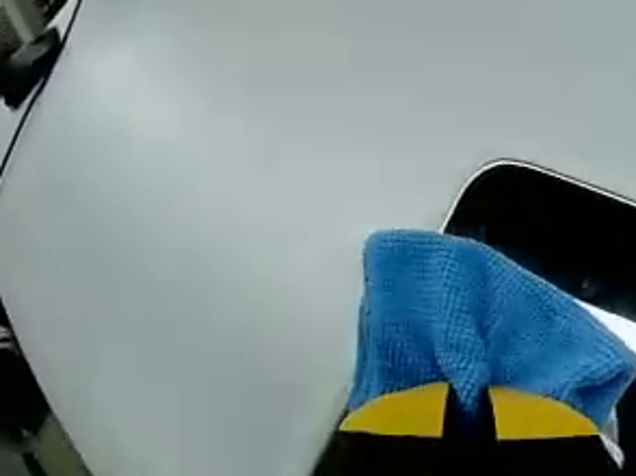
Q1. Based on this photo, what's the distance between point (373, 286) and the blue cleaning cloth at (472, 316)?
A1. about 0.032 meters

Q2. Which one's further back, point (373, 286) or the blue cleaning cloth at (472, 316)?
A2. point (373, 286)

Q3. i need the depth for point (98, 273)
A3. about 0.239 meters

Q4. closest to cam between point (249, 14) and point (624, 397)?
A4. point (624, 397)

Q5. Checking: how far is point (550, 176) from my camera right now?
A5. about 0.139 meters

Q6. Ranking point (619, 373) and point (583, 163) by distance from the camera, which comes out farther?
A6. point (583, 163)

